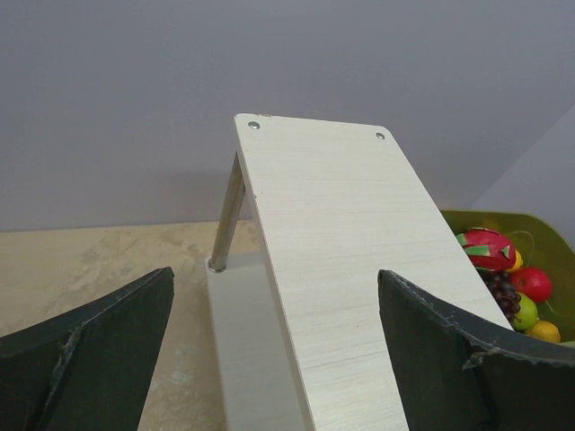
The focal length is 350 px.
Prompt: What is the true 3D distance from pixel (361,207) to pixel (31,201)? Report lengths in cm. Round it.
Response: 52

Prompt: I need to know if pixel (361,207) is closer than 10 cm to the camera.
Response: No.

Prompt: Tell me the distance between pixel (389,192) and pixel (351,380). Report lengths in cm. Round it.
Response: 20

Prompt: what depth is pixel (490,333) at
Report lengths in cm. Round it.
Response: 8

